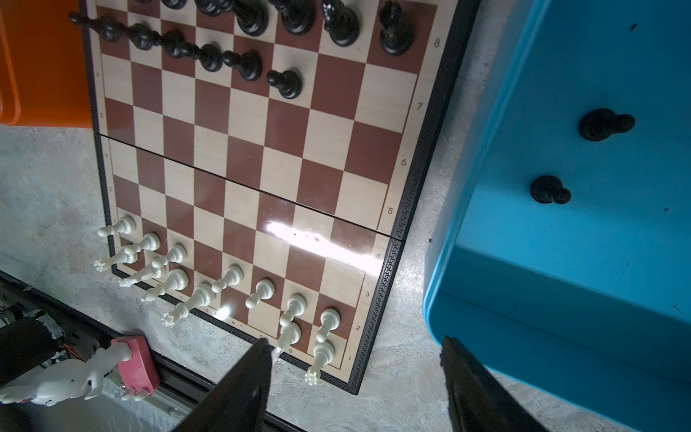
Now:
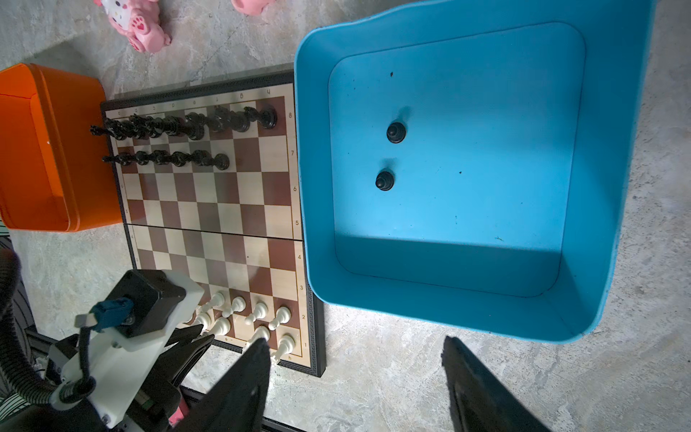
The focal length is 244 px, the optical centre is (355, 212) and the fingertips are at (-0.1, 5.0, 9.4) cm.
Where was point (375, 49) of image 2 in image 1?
out of view
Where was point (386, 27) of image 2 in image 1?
out of view
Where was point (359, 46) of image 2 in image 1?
out of view
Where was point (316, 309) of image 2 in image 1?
[378, 322]
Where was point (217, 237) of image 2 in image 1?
[252, 194]
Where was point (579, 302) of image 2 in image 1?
out of view
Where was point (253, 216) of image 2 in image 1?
[319, 182]
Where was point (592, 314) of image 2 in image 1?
out of view
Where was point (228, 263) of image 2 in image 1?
[261, 233]
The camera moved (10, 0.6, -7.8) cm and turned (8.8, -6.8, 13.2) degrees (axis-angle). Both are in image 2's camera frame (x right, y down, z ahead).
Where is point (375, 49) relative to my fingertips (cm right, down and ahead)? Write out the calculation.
Match in image 1: out of view, so can't triangulate
Depth ≈ 19.2 cm
Right of the camera ≈ 1.6 cm
Down from the camera ≈ -12.1 cm
Offset = (right, down, depth) − fingertips = (1.6, -12.1, 19.2) − (-0.1, 5.0, 9.4) = (1.7, -17.1, 9.8) cm
Between the fingers? no
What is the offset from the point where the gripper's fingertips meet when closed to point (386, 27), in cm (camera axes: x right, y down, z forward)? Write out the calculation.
Match in image 1: out of view, so can't triangulate
Depth ≈ 15.5 cm
Right of the camera ≈ 2.0 cm
Down from the camera ≈ -11.0 cm
Offset = (right, down, depth) − fingertips = (2.0, -11.0, 15.5) − (-0.1, 5.0, 9.4) = (2.1, -16.0, 6.1) cm
Between the fingers? no
